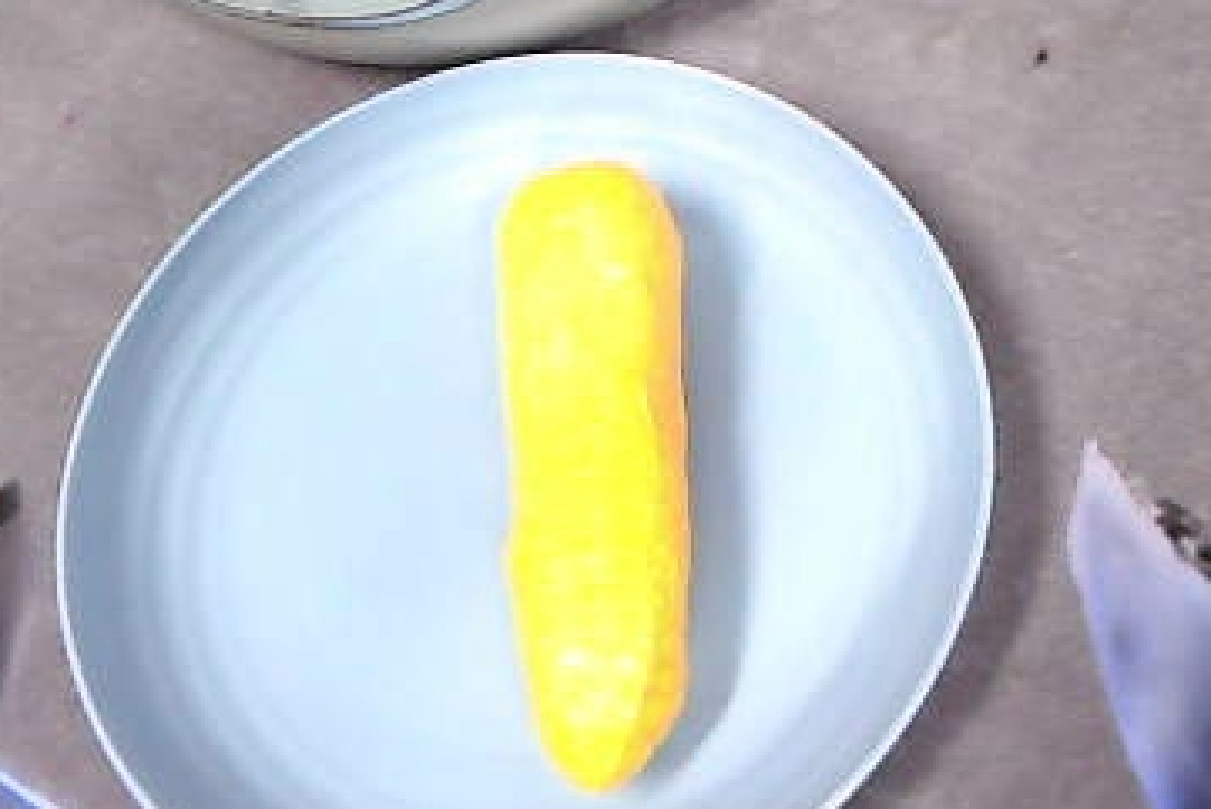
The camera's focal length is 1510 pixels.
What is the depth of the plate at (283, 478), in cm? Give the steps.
Physical size ≈ 19.6 cm
Opposite edges: (63, 588), (986, 414)
Apparent size = √((986 − 63)² + (588 − 414)²) = 939 px
Depth = focal length × physical size / apparent size = 1510 × 19.6 / 939 = 31.5 cm
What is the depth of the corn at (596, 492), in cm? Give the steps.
Physical size ≈ 12.8 cm
Opposite edges: (585, 165), (606, 786)
Apparent size = √((606 − 585)² + (786 − 165)²) = 621 px
Depth = focal length × physical size / apparent size = 1510 × 12.8 / 621 = 31.1 cm
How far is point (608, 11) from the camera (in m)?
0.375
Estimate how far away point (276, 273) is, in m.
0.371
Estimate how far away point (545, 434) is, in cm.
30.5
